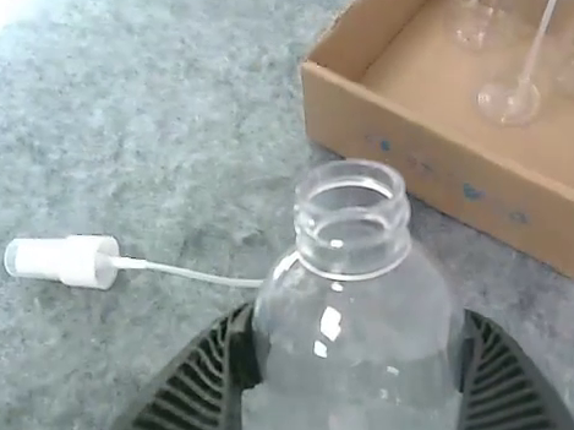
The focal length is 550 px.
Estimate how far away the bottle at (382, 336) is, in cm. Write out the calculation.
Actual size ~ 4.4 cm
Opposite edges: (255, 336), (462, 336)
Apparent size = 462 - 255 = 207 px
Distance from the camera = focal length * actual size / apparent size = 550 * 4.4 / 207 = 11.7 cm
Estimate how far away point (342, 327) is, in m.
0.108
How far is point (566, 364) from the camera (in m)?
0.242
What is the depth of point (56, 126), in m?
0.289
